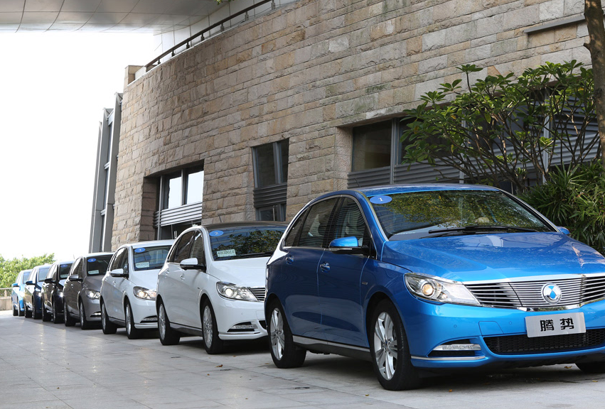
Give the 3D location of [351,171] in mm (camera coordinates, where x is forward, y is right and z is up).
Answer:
(19768, 1069, 720)

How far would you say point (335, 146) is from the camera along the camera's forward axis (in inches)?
776

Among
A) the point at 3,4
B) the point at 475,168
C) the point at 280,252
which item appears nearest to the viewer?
the point at 280,252

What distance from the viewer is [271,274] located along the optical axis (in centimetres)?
913

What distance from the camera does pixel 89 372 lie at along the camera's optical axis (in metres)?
9.57

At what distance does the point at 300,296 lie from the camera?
27.6 ft

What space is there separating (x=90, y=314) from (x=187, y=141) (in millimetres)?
8556

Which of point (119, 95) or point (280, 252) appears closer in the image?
point (280, 252)

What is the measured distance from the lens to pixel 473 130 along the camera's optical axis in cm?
1382

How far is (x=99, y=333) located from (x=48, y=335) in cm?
96

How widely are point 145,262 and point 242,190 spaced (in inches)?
312

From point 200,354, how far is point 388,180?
27.7ft

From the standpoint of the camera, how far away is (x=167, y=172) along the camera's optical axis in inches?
1128

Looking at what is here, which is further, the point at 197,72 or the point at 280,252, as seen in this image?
the point at 197,72

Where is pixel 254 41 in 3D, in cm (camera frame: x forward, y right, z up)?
(2301, -123, 414)

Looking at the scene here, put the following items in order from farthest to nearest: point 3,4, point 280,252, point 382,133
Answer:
point 3,4 > point 382,133 > point 280,252

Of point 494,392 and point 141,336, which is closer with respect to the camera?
point 494,392

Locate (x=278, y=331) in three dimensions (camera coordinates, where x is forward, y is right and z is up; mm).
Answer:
(9077, -243, -1280)

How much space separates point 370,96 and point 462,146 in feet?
15.8

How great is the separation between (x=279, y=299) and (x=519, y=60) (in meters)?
8.76

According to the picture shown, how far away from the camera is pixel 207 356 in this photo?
36.1 ft

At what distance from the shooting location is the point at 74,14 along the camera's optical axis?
26.0 m

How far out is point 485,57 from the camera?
649 inches
